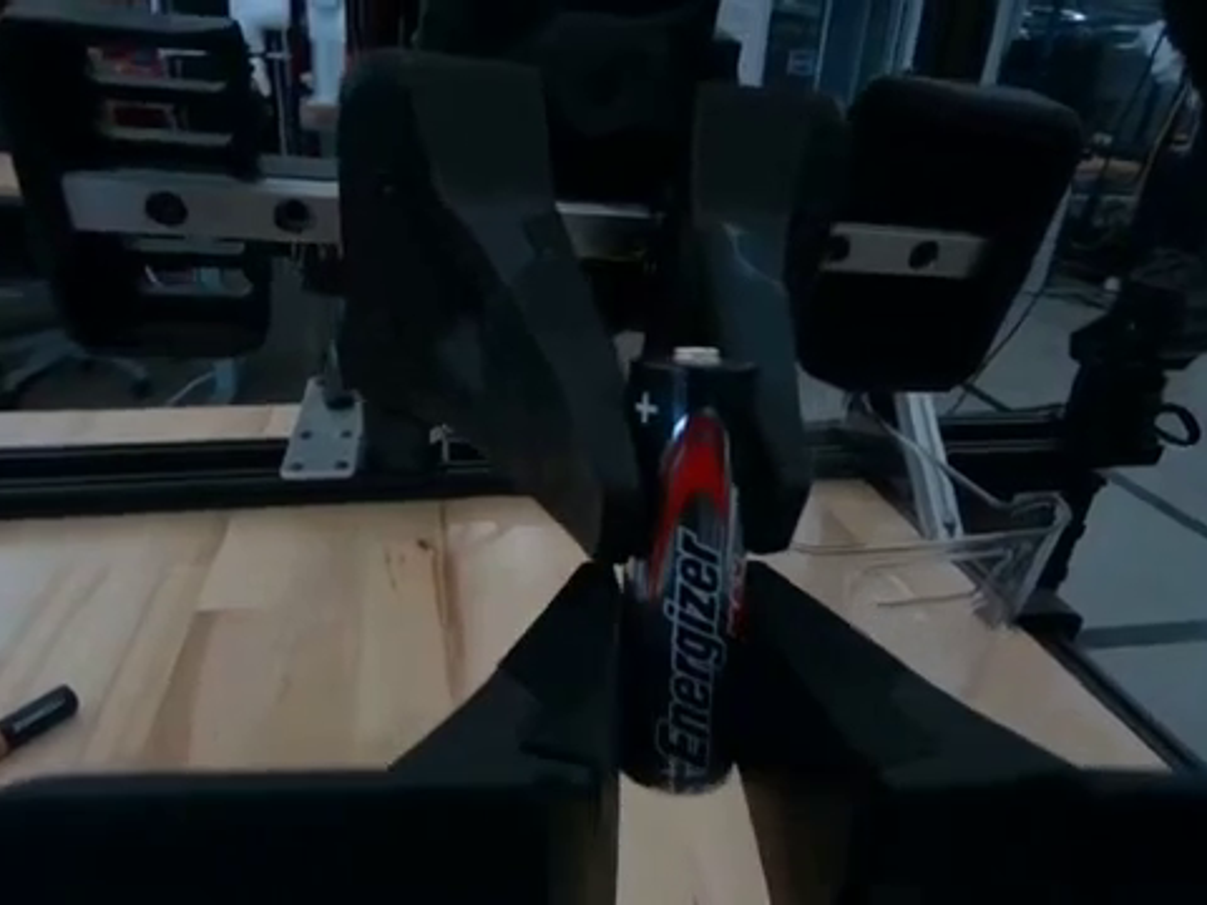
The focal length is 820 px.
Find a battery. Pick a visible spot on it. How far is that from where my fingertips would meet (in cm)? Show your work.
Where the fingertips would meet: pixel (669, 602), depth ≈ 11.0 cm
Battery: pixel (685, 388), depth ≈ 9.3 cm
Ahead = object depth − fingertip depth = 9.3 − 11.0 = -1.7 cm
Right of the fingertips ≈ 0.0 cm
Down from the fingertips ≈ -2.7 cm
Total distance = √(ahead² + right² + down²) = √((-1.7)² + 0.0² + (-2.7)²) = 3.2 cm
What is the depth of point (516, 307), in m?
0.105
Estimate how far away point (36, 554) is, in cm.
50.0
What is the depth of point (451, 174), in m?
0.118
